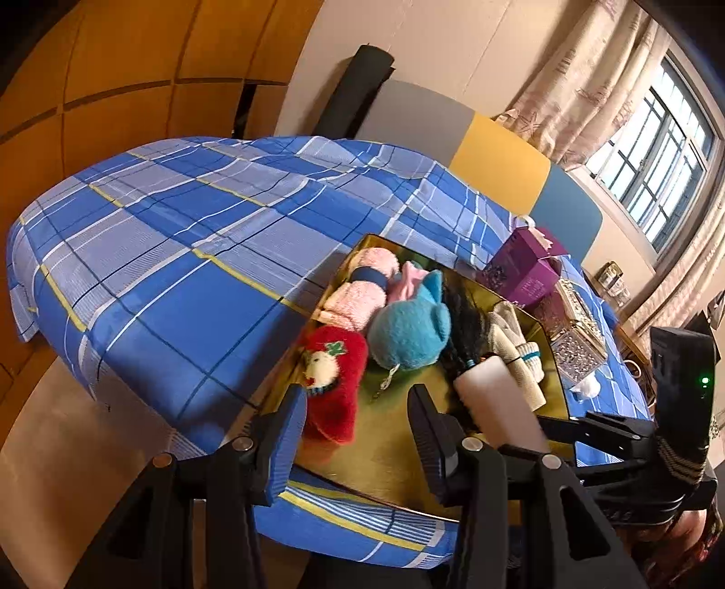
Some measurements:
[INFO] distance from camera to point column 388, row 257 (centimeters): 31
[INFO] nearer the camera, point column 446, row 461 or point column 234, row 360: point column 446, row 461
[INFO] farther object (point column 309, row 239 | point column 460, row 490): point column 309, row 239
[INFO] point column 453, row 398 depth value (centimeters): 26
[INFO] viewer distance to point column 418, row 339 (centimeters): 21
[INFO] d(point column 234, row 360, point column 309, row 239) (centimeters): 21
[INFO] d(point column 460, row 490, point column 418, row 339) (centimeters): 15
